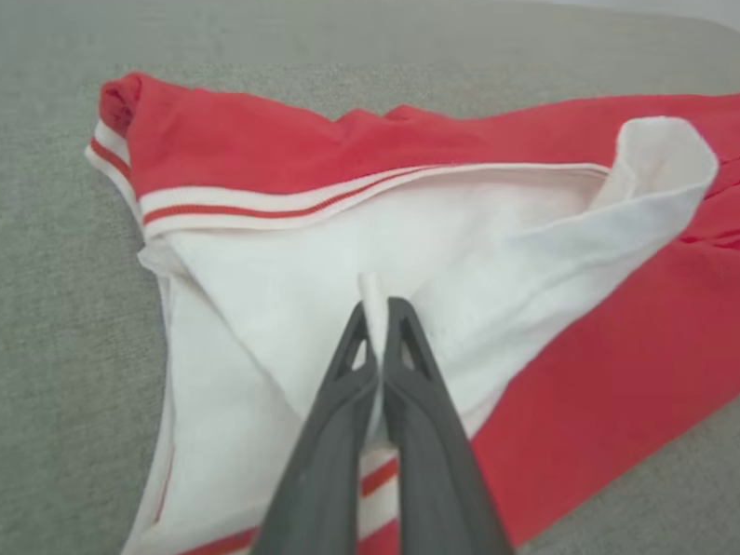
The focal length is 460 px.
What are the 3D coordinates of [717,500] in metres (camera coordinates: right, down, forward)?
(0.118, 0.076, 0.143)

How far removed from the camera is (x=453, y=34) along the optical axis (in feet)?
1.021

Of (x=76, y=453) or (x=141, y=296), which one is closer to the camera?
(x=76, y=453)

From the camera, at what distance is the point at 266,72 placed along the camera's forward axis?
0.743 feet

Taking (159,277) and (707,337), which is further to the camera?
(707,337)

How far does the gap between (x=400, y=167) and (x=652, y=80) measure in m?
0.274

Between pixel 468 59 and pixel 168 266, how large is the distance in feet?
0.792

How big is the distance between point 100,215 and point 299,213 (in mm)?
67

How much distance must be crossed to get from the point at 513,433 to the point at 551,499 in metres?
0.022

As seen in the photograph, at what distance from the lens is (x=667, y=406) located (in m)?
0.153

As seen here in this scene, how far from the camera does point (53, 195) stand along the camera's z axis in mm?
150

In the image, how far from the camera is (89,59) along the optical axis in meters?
0.203

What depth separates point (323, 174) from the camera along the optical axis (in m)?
0.156

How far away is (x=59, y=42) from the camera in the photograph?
8.19 inches

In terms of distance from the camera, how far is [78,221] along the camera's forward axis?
146mm

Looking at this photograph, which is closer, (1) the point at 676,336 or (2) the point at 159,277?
(2) the point at 159,277

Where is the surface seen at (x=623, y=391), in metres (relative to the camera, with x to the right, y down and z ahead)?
(0.087, 0.039, 0.151)
